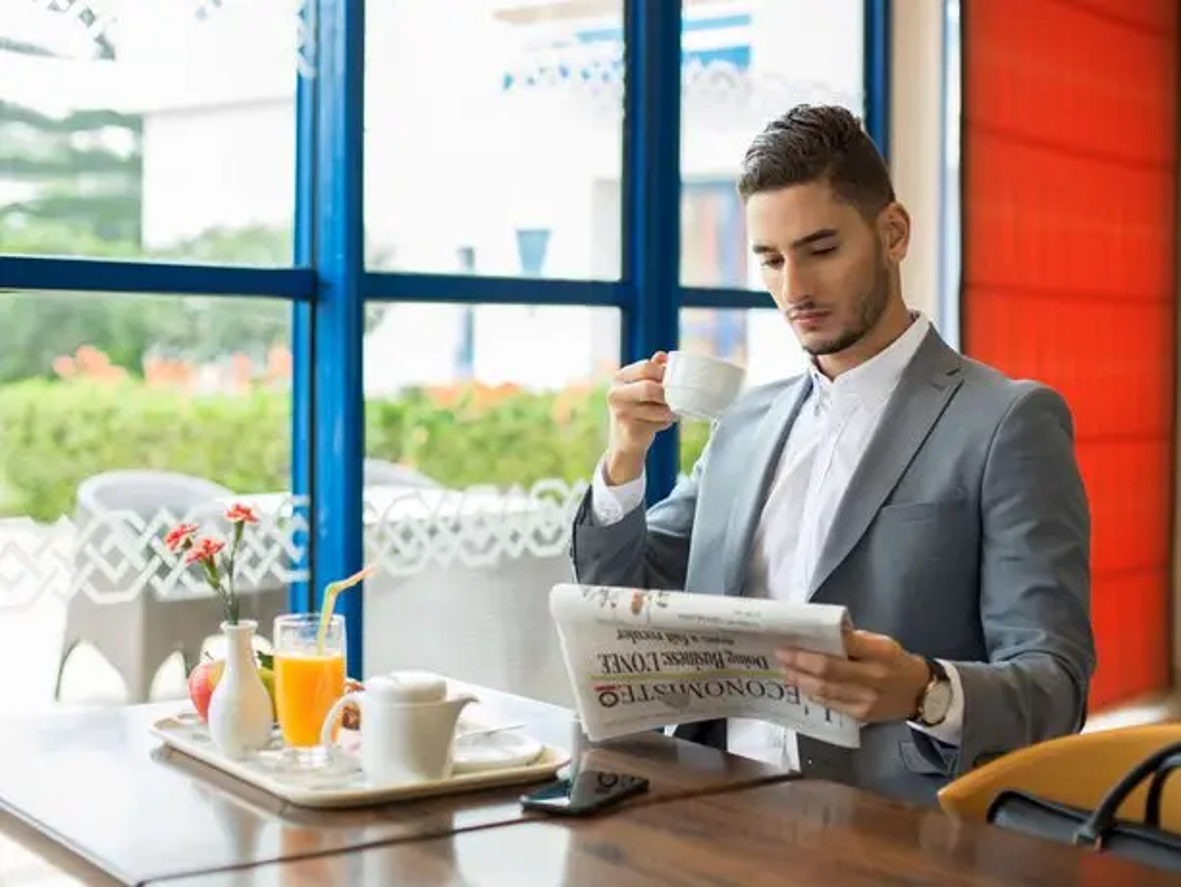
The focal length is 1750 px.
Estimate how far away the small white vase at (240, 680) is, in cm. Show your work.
Endpoints: (224, 623), (246, 756)
Real span ≈ 13.8 cm
Apparent span = √((246 - 224)² + (756 - 623)²) = 135 px
Depth = focal length × real span / apparent span = 1750 × 13.8 / 135 = 178.9 cm
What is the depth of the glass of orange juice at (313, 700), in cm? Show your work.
Endpoints: (309, 613), (309, 768)
Real span ≈ 15.9 cm
Apparent span = 768 - 613 = 155 px
Depth = focal length × real span / apparent span = 1750 × 15.9 / 155 = 179.5 cm
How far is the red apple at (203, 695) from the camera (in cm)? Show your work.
Endpoints: (222, 660), (201, 721)
Real span ≈ 7.1 cm
Apparent span = √((222 - 201)² + (721 - 660)²) = 65 px
Depth = focal length × real span / apparent span = 1750 × 7.1 / 65 = 191.2 cm
